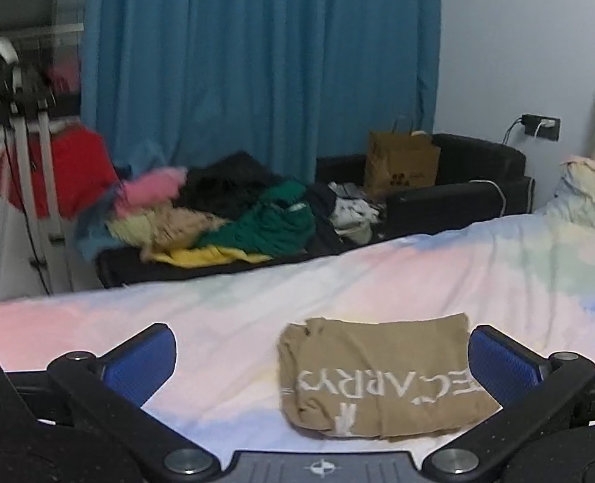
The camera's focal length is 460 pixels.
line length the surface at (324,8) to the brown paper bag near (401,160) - 72 cm
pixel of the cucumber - not in the image
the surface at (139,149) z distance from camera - 161 cm
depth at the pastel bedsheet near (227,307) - 74 cm
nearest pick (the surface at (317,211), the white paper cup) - no white paper cup in this image
